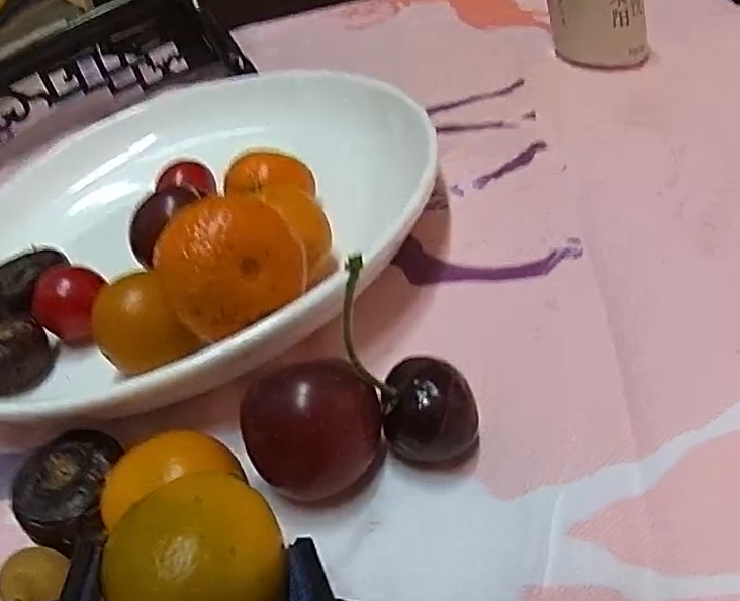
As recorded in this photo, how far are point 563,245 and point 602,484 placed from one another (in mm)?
101

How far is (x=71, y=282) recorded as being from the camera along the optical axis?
0.718ft

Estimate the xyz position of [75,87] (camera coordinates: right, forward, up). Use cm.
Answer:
(-23.1, 45.8, 18.8)

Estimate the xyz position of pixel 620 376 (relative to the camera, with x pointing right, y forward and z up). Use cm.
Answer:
(7.8, 17.9, -2.0)

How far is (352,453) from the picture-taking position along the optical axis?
0.504 feet

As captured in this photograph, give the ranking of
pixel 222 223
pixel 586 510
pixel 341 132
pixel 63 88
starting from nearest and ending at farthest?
pixel 586 510 → pixel 222 223 → pixel 341 132 → pixel 63 88

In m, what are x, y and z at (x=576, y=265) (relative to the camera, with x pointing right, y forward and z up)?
(0.076, 0.219, 0.015)

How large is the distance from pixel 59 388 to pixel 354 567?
0.136 metres

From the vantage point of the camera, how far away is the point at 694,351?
179 mm

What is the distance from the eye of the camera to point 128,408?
174 millimetres

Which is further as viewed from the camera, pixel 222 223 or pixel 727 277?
pixel 727 277

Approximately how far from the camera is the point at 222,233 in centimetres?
17.5

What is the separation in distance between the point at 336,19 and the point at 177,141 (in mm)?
260

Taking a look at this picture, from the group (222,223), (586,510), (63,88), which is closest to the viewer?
(586,510)

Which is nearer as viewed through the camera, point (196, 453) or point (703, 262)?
point (196, 453)

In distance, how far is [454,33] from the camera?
0.444 m

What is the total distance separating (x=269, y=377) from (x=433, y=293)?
83 millimetres

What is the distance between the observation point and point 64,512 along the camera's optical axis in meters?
0.155

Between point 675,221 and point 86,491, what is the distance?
0.234 metres

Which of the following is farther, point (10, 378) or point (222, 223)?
point (10, 378)

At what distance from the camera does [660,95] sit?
313 millimetres

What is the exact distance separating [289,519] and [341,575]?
2.4 cm

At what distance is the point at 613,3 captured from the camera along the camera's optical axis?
0.326 m
